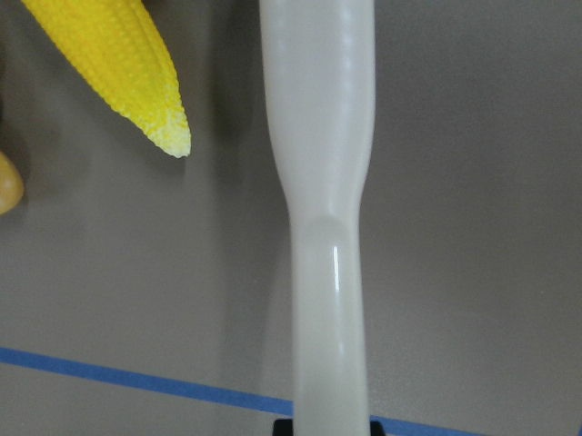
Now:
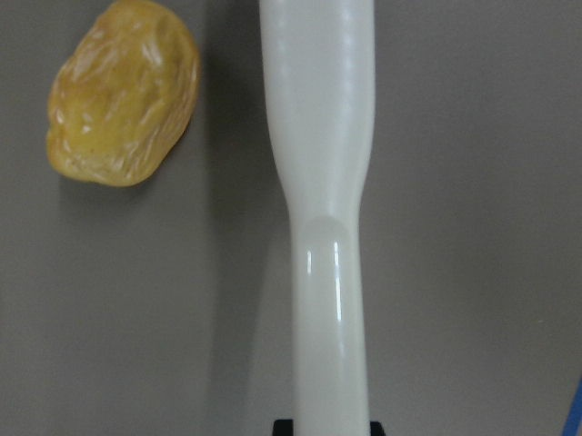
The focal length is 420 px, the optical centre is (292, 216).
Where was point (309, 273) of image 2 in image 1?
moved
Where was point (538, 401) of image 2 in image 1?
out of view
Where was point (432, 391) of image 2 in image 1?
[482, 206]
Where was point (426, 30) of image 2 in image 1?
out of view
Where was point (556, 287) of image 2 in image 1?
out of view
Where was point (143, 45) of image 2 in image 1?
out of view
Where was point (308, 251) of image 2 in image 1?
moved
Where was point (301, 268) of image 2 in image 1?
moved
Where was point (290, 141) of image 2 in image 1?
moved
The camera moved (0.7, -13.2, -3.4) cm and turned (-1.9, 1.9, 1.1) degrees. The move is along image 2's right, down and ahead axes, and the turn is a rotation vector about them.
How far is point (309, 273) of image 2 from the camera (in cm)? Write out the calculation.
Same point in image 1: it moved, so can't triangulate
Depth ≈ 12.9 cm
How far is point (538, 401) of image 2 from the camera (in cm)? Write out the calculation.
Same point in image 1: out of view, so can't triangulate
Depth ≈ 28.0 cm
